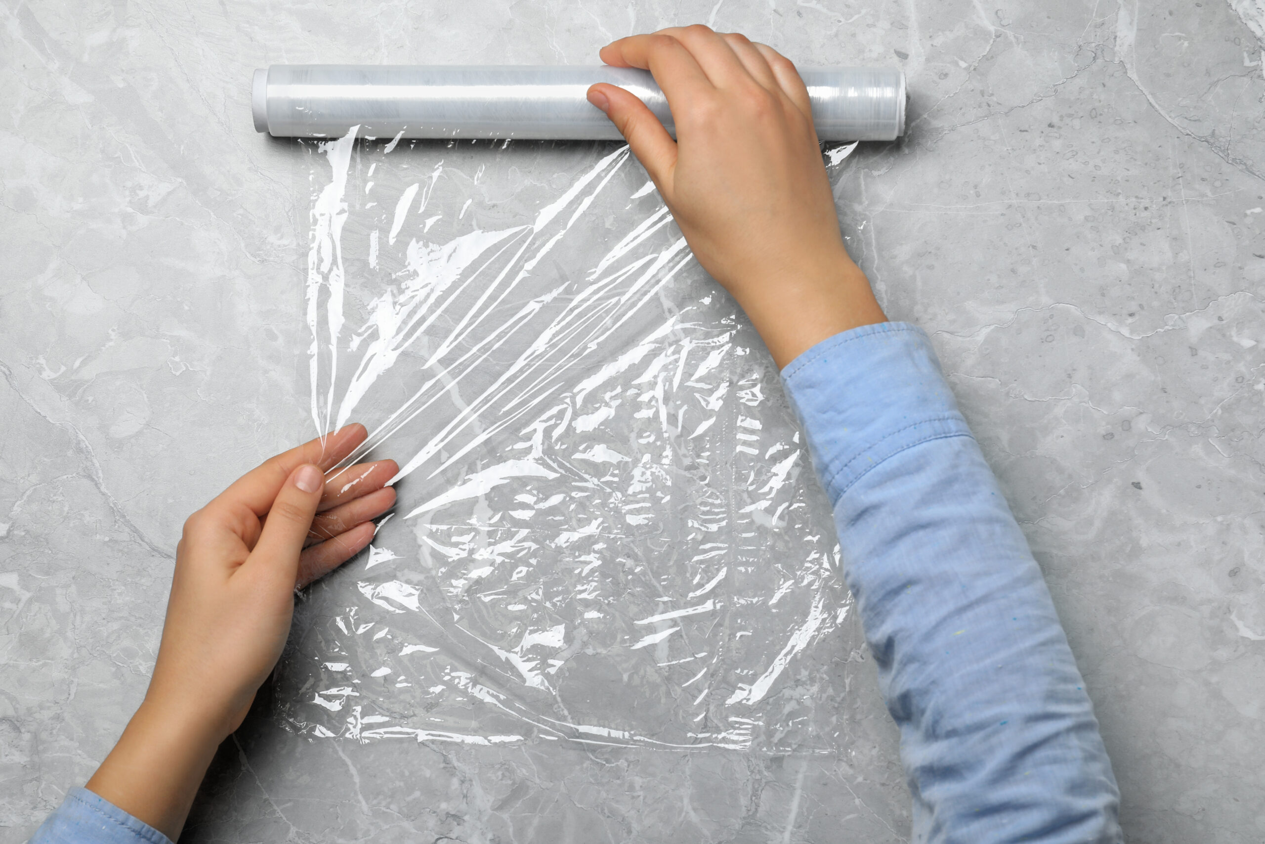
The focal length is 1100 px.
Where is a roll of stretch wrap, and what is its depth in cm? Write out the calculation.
Pixel: (524, 100)
Edge pixels: (251, 100), (904, 100)
Span in pixels = 904 - 251 = 653 px
Real span ~ 30.5 cm
Depth = focal length * real span / span in pixels = 1100 * 30.5 / 653 = 51.4 cm
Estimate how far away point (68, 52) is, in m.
0.559
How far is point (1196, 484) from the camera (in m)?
0.524
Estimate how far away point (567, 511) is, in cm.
51.0
